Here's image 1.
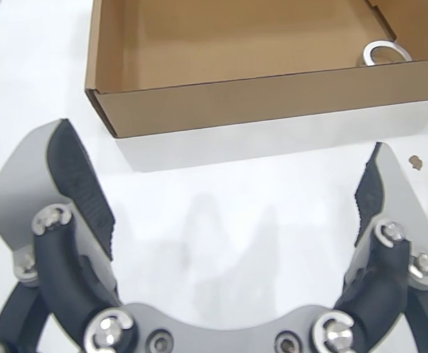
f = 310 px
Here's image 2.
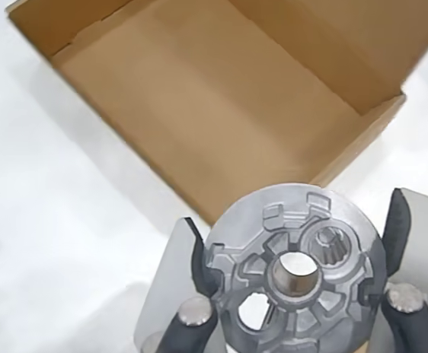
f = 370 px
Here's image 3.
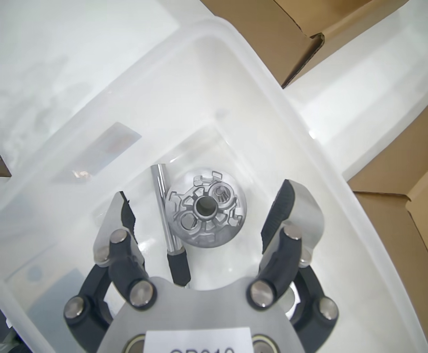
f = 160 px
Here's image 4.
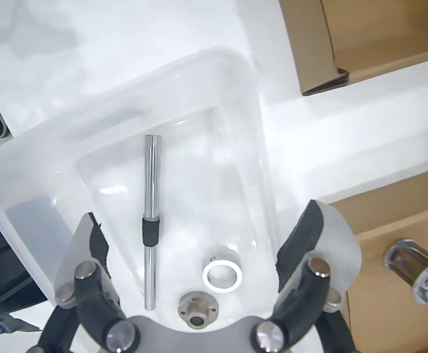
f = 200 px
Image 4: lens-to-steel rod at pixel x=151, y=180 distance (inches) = 9
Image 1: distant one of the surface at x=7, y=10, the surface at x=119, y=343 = surface at x=7, y=10
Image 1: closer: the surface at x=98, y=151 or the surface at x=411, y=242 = surface at x=411, y=242
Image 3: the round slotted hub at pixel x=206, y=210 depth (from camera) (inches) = 4
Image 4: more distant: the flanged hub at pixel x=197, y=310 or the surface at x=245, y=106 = flanged hub at pixel x=197, y=310
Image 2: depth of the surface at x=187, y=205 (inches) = 15
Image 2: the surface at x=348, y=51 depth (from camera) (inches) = 13
